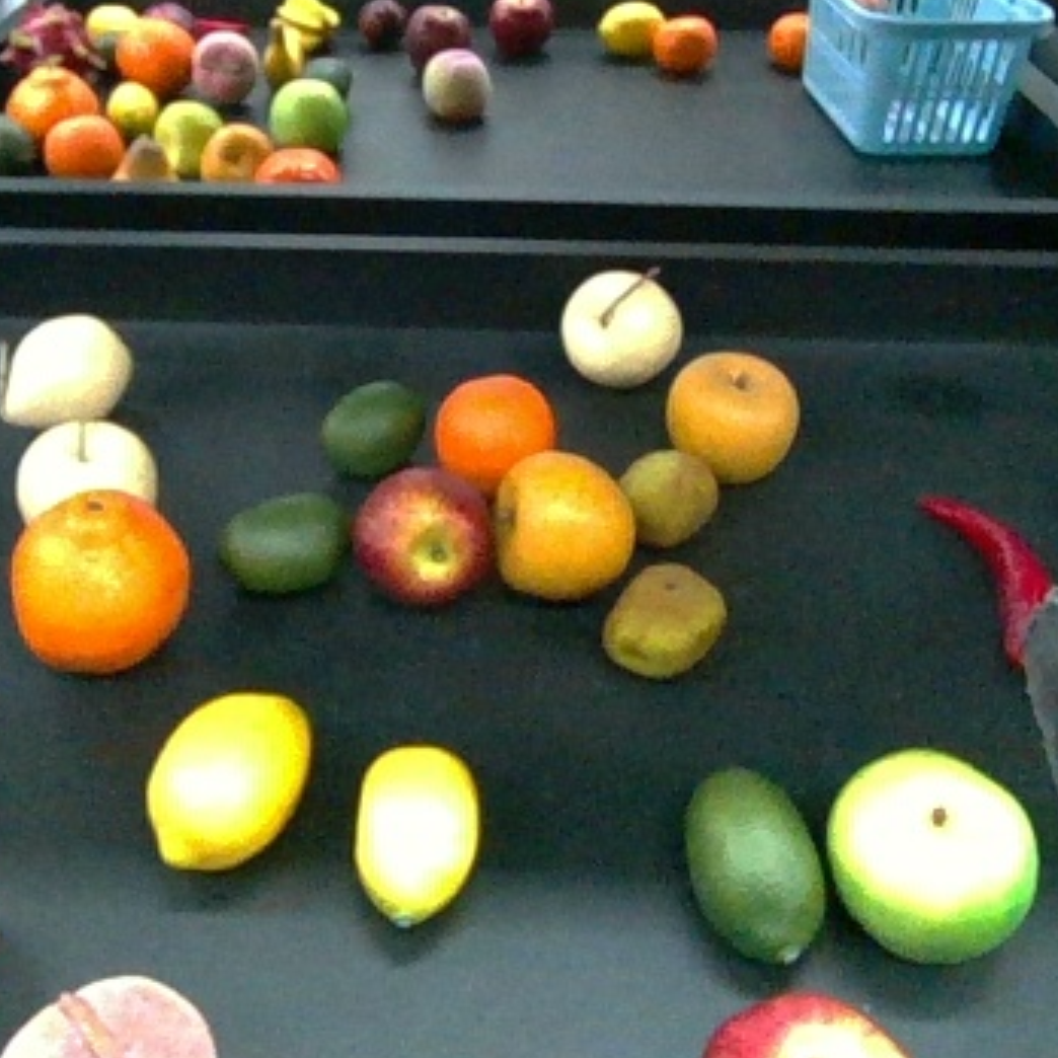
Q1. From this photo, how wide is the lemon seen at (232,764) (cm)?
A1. 7.1 cm.

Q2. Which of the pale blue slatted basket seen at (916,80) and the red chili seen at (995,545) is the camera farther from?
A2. The pale blue slatted basket.

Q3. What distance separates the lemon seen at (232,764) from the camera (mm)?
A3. 549 mm.

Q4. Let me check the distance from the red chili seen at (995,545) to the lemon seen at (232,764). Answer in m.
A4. 0.477 m.

